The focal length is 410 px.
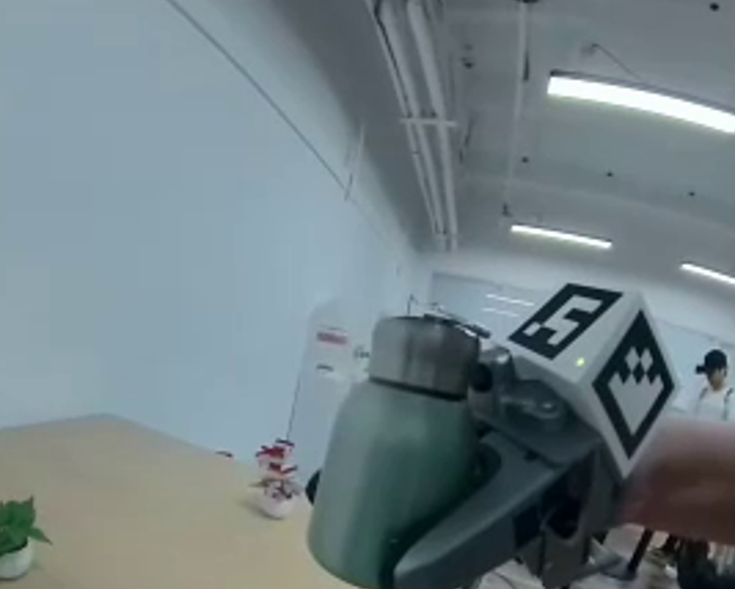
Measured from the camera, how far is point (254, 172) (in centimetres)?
192.0

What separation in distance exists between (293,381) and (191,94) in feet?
6.076

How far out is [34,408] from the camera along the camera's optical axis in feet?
2.711

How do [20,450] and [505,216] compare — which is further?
[505,216]

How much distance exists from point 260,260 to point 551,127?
424.6 cm

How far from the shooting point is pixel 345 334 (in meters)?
2.898

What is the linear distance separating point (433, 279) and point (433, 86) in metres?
3.621

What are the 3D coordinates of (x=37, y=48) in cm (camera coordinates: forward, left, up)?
(79.7, 74.7, 68.5)

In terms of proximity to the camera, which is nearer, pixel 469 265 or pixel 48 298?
pixel 48 298

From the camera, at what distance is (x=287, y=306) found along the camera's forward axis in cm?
245.4

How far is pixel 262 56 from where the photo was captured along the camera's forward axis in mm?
1892

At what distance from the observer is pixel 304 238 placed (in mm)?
2572

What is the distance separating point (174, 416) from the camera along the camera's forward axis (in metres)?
1.468

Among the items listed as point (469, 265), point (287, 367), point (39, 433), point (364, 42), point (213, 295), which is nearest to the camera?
point (39, 433)

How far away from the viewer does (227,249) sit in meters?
1.751

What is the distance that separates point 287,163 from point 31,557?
86.25 inches

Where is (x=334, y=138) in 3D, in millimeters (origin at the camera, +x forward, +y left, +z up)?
(2900, 187, 1062)
